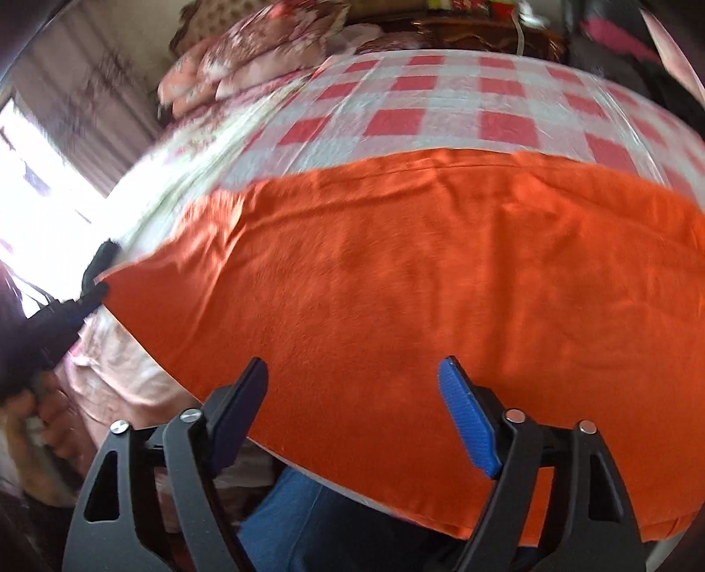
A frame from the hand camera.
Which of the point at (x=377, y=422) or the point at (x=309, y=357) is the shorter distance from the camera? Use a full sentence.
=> Between the point at (x=377, y=422) and the point at (x=309, y=357), the one that comes first in depth is the point at (x=377, y=422).
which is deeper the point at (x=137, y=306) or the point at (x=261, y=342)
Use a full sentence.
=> Depth comparison of the point at (x=137, y=306) and the point at (x=261, y=342): the farther is the point at (x=137, y=306).
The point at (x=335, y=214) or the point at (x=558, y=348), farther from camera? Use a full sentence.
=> Given the point at (x=335, y=214) and the point at (x=558, y=348), the farther one from the lens is the point at (x=335, y=214).
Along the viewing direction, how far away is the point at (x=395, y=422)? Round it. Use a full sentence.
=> The distance between the lens and the point at (x=395, y=422) is 12 cm.
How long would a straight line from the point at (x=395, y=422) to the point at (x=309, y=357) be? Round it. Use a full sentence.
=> As the crow flies, the point at (x=395, y=422) to the point at (x=309, y=357) is 6 cm.
